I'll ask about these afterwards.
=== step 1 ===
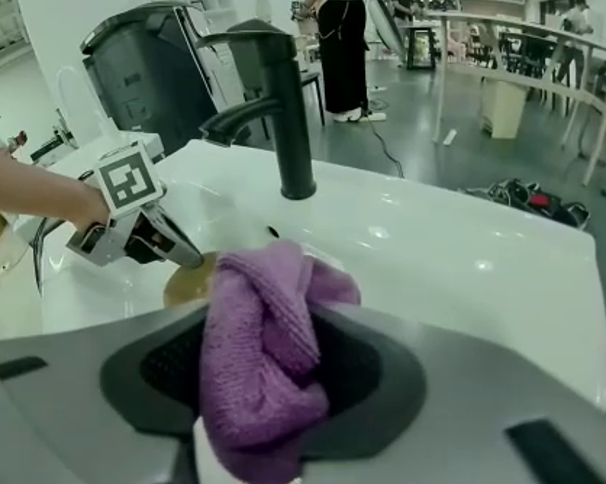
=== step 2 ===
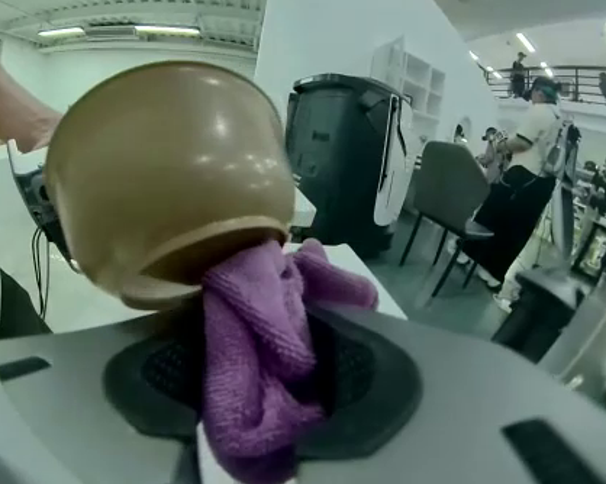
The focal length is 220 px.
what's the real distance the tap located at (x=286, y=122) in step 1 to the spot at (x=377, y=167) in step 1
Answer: Roughly 1.02 m.
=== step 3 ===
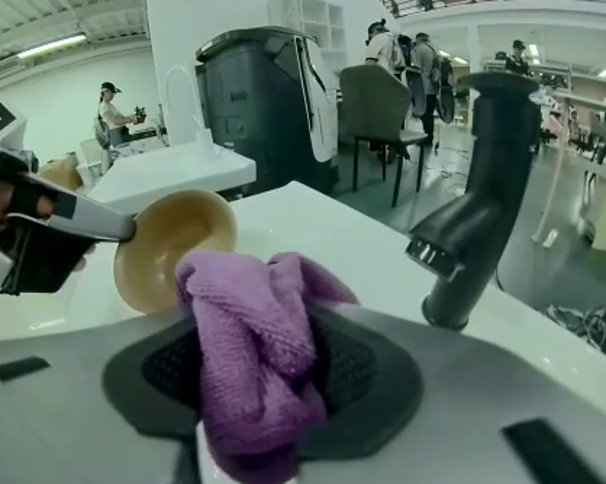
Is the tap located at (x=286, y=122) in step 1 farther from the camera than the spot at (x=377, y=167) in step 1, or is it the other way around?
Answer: The spot at (x=377, y=167) in step 1.
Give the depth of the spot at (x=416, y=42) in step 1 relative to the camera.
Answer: Roughly 2.41 m.
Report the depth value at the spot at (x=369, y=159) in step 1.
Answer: Roughly 1.15 m.
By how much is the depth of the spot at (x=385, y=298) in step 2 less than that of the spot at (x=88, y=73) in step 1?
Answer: 0.26 m.
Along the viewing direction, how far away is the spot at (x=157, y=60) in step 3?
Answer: Roughly 0.80 m.
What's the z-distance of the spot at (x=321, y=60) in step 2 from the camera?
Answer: Roughly 1.59 m.
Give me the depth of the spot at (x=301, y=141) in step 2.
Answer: Roughly 1.14 m.
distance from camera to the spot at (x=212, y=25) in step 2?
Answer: Roughly 2.19 m.
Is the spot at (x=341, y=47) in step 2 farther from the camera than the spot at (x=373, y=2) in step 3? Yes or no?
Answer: No.
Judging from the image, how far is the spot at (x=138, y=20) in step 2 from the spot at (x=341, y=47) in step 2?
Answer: Roughly 3.40 m.
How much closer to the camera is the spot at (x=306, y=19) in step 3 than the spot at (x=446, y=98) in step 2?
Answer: 0.58 m.
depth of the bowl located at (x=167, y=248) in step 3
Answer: Roughly 0.19 m.
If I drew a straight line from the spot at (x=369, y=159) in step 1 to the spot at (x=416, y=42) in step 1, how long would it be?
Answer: Roughly 3.21 m.
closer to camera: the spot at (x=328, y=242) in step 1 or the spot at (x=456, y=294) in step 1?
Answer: The spot at (x=456, y=294) in step 1.
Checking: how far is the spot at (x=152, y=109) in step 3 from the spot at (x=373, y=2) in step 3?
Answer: Roughly 4.08 m.
